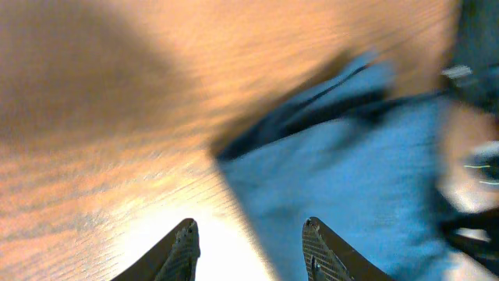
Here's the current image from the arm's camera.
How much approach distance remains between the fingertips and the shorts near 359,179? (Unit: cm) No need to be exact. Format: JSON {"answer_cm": 17}
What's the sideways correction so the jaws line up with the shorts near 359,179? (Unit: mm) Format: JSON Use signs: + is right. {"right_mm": 125}
